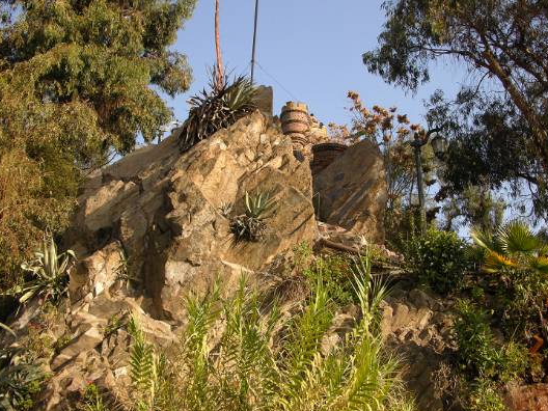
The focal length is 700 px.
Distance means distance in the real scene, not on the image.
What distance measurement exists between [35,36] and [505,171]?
46.0 feet

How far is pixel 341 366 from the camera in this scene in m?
6.99

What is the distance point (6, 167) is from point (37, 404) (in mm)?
5655

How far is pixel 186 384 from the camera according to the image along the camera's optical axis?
25.1ft

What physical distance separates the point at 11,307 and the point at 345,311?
717 cm

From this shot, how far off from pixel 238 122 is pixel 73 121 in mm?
4156

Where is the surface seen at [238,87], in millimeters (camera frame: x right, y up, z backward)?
(-933, 3070, -18253)

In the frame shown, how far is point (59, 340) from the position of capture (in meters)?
12.0

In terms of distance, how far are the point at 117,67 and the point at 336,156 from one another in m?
7.03

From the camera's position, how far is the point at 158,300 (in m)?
13.1

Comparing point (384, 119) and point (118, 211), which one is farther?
point (384, 119)

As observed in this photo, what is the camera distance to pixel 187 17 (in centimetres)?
2394

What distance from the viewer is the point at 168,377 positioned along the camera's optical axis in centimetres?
790

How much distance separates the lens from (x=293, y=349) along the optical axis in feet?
24.4

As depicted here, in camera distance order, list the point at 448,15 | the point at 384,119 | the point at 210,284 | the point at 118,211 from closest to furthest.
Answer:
the point at 210,284 → the point at 118,211 → the point at 448,15 → the point at 384,119

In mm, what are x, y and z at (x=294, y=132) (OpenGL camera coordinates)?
(668, 2413, -23098)

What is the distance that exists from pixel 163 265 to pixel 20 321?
2917mm

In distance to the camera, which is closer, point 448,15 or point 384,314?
point 384,314

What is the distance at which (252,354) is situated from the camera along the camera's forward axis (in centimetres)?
752

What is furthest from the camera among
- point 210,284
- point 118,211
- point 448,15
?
point 448,15

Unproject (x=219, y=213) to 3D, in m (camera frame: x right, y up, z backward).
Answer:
(-1.10, -0.16, -14.19)

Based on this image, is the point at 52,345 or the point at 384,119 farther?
the point at 384,119

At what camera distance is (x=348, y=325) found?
1204 centimetres
